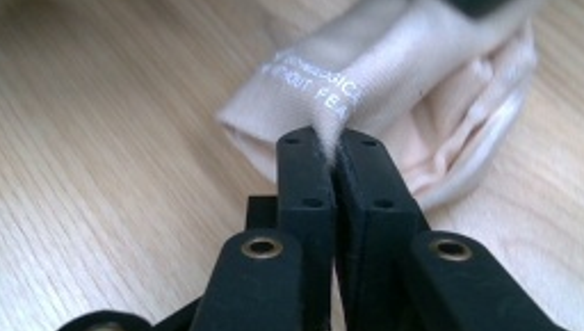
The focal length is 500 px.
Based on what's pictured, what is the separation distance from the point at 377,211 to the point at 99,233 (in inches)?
3.17

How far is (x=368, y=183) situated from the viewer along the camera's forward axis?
0.08 metres

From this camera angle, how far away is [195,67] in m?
0.15

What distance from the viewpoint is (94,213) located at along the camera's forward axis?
127 millimetres

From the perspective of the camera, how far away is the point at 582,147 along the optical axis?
13.6 cm

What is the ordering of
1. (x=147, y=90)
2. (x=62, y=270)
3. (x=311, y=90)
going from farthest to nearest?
(x=147, y=90)
(x=62, y=270)
(x=311, y=90)

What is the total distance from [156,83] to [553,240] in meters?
0.12

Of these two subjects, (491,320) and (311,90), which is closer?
(491,320)

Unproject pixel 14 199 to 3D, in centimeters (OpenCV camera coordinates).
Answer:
(-7.3, 0.9, 12.9)

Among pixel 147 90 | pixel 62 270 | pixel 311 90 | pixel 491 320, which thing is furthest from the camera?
pixel 147 90

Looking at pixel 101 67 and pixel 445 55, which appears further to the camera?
pixel 101 67

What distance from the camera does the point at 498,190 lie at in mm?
130

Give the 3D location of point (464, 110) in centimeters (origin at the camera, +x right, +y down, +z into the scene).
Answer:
(4.3, -1.4, 12.5)

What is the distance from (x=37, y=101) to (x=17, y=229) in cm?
3.9

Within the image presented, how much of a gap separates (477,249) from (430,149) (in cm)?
5.7

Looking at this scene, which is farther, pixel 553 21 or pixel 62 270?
pixel 553 21

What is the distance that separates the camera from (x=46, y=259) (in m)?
0.12

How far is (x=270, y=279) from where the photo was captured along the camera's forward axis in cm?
6.2

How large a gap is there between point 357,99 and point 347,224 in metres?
0.03

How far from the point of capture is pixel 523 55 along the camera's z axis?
0.13m

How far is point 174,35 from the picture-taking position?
0.506 ft

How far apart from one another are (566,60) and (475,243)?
108 mm

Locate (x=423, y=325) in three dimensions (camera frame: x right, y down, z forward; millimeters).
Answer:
(18, 22, 70)
